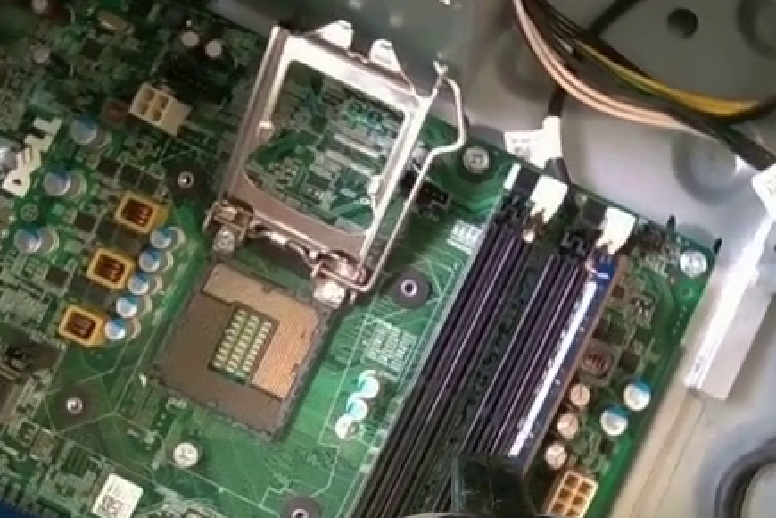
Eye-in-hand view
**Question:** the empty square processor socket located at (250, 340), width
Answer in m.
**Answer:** 0.041 m or so.

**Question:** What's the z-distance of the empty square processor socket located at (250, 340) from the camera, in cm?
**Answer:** The empty square processor socket located at (250, 340) sits about 21.0 cm away.

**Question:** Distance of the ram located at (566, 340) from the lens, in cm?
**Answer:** Roughly 20.0 cm from the viewpoint.

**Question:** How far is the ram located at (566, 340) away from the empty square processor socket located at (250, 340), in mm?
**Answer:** 93 mm or so.

